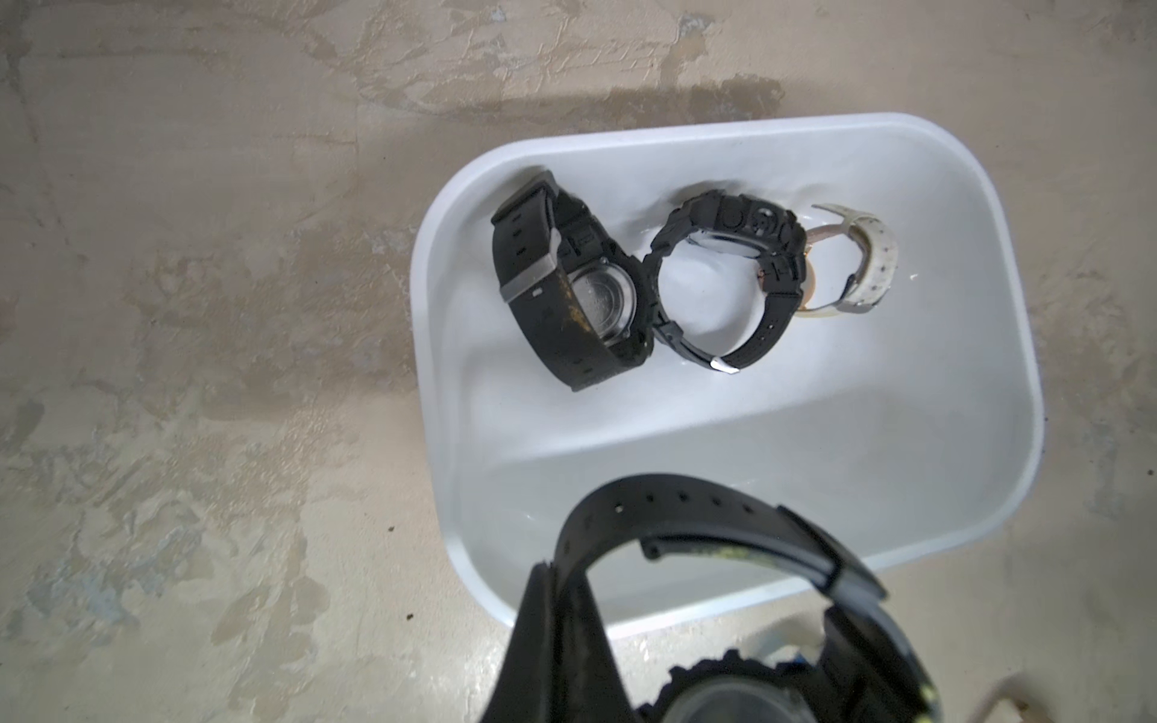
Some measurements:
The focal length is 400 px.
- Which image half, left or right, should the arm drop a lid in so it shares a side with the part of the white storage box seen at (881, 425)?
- Right
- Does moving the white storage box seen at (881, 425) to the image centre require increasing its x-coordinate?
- No
